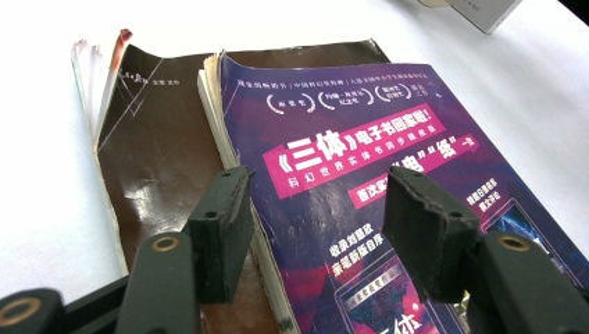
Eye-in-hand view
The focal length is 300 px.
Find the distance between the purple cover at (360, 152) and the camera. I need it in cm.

Approximately 16.9 cm.

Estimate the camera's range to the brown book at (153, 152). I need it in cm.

Approximately 13.7 cm.

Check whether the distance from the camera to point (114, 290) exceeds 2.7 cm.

Yes.

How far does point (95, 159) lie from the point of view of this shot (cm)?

Approximately 12.2 cm.

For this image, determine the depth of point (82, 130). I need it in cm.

Approximately 14.0 cm.

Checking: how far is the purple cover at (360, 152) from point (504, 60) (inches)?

Approximately 10.4 in.

